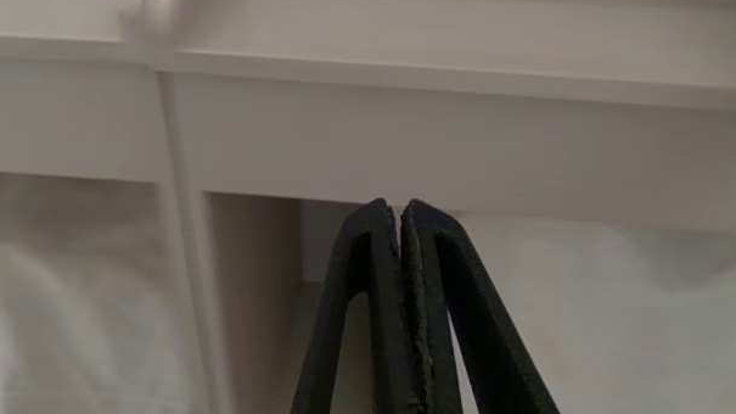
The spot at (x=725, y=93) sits 44.3 cm from the camera.
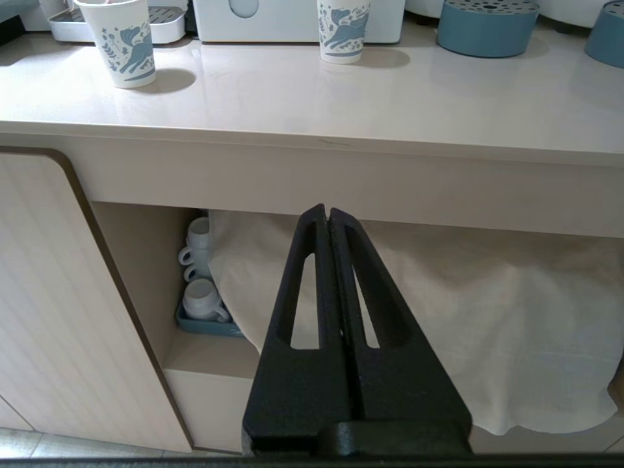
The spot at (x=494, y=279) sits 66.9 cm from the camera.
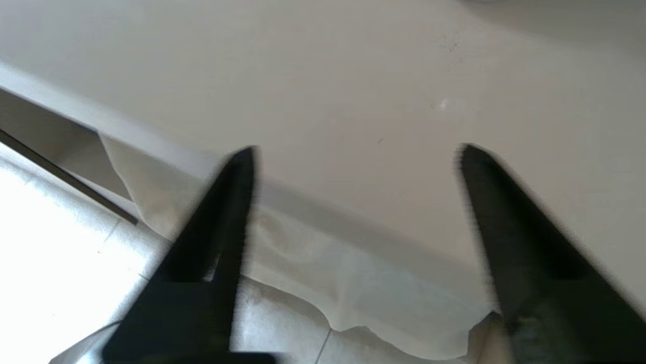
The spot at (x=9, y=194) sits 123.8 cm from the camera.
